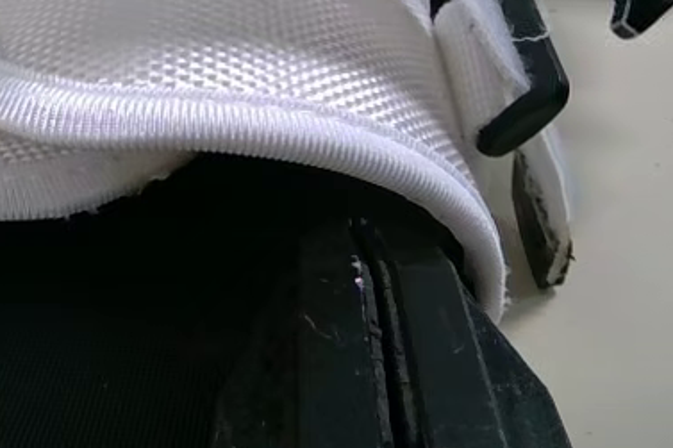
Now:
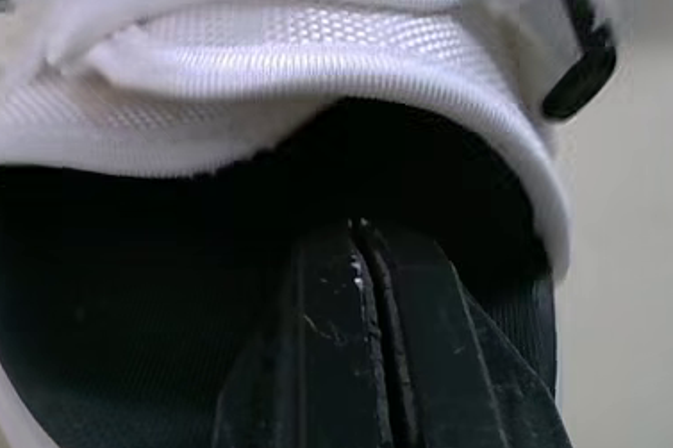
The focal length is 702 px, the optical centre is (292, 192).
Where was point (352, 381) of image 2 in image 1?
on the gripper
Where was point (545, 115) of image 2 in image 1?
on the gripper
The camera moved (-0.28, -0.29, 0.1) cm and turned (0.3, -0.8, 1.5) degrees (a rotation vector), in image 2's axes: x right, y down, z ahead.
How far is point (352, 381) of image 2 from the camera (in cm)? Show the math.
Match in image 1: it moves with the camera, so can't triangulate
Depth by eye ≈ 6.1 cm
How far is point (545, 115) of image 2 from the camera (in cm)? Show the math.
Match in image 1: it moves with the camera, so can't triangulate
Depth by eye ≈ 10.6 cm
